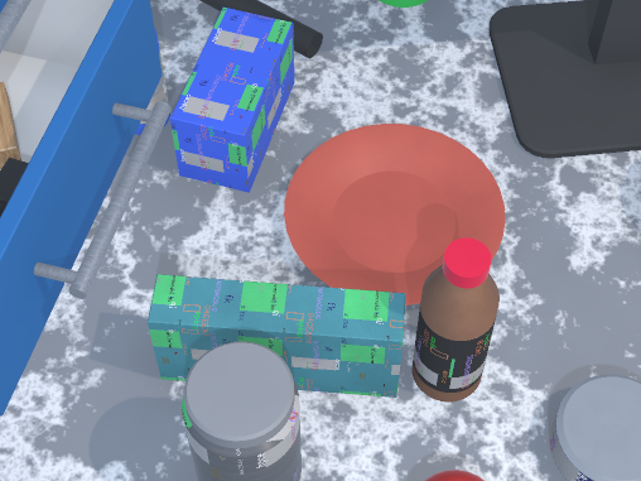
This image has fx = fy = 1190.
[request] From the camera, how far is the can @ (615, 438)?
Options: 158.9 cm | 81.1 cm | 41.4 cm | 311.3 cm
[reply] 81.1 cm
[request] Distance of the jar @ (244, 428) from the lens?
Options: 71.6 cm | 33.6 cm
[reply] 71.6 cm
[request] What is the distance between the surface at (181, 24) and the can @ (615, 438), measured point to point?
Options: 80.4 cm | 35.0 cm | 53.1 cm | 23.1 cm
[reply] 53.1 cm
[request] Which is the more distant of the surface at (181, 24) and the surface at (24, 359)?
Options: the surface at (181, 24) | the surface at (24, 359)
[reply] the surface at (181, 24)
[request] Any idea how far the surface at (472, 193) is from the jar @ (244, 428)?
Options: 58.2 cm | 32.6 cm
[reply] 32.6 cm
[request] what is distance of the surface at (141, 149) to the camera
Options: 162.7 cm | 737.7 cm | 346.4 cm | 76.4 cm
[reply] 76.4 cm
